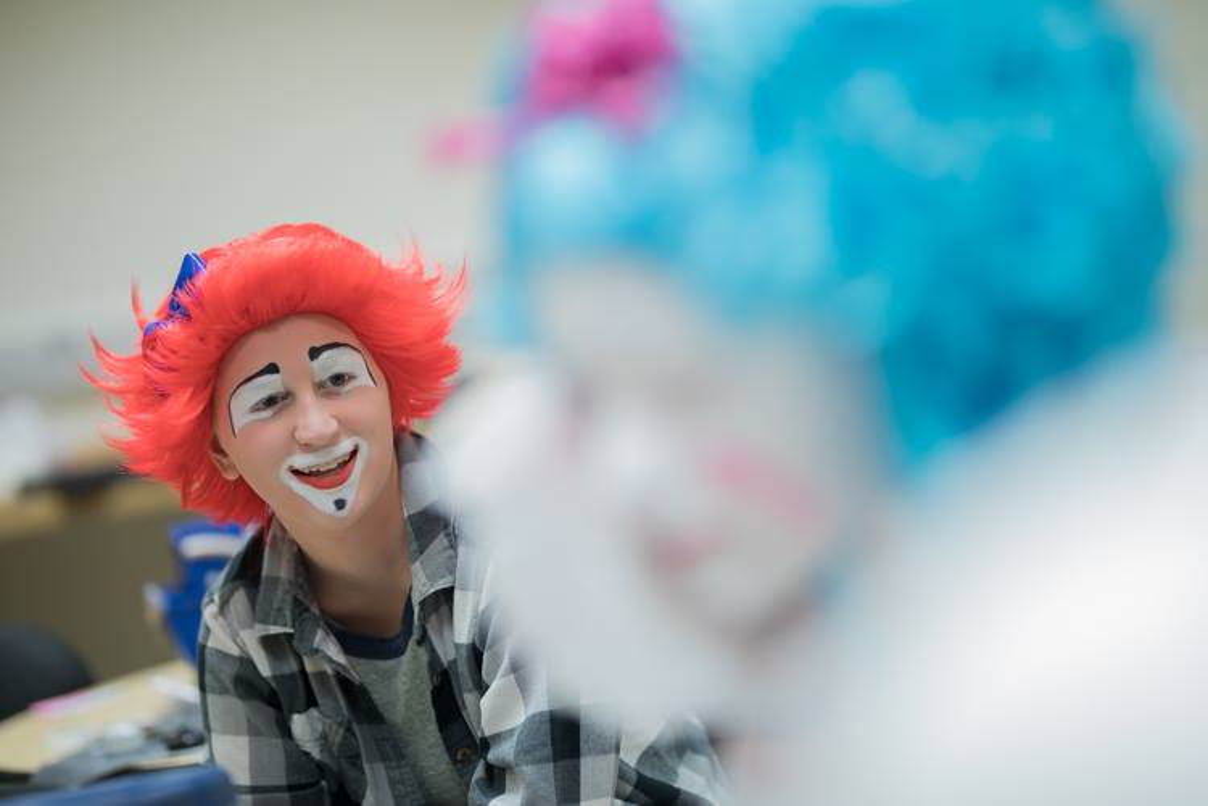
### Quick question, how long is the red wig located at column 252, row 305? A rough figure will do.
My estimate is 0.4 m.

